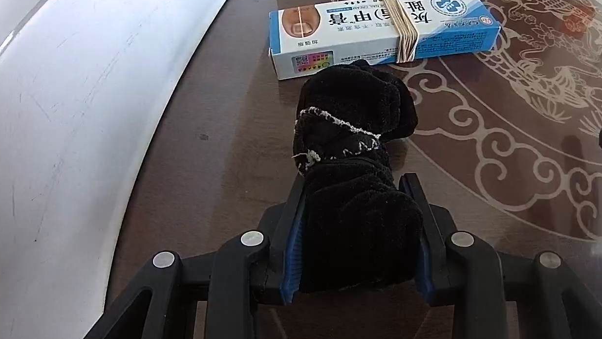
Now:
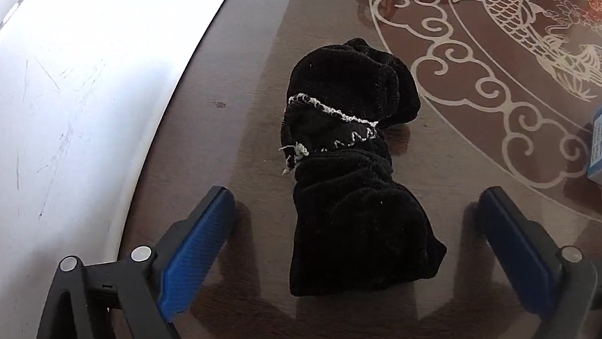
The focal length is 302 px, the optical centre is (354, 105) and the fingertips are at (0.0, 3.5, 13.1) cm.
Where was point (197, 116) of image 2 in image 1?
[181, 148]
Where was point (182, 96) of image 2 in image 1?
[167, 127]
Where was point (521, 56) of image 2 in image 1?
[495, 82]
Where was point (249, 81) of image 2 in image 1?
[230, 115]
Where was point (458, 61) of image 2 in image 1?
[431, 91]
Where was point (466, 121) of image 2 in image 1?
[440, 149]
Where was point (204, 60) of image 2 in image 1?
[187, 92]
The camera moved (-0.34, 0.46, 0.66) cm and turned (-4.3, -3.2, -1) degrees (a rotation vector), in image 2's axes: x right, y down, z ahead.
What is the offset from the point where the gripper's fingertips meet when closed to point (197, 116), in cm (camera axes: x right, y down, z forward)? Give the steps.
Same point in image 1: (181, 148)
Lens distortion: too large to triangulate
Estimated depth ≈ 14.1 cm
Right of the camera ≈ -8.1 cm
Down from the camera ≈ 0.5 cm
Offset = (right, down, depth) - fingertips = (-8.1, 0.5, 14.1) - (0.0, 3.5, 13.1) = (-8.1, -3.0, 1.0) cm
Is that point where the fingertips would close? no
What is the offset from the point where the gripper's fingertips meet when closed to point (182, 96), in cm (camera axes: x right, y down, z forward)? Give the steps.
Same point in image 1: (167, 127)
Lens distortion: too large to triangulate
Estimated depth ≈ 14.9 cm
Right of the camera ≈ -9.6 cm
Down from the camera ≈ -0.5 cm
Offset = (right, down, depth) - fingertips = (-9.6, -0.5, 14.9) - (0.0, 3.5, 13.1) = (-9.6, -4.0, 1.8) cm
Is that point where the fingertips would close? no
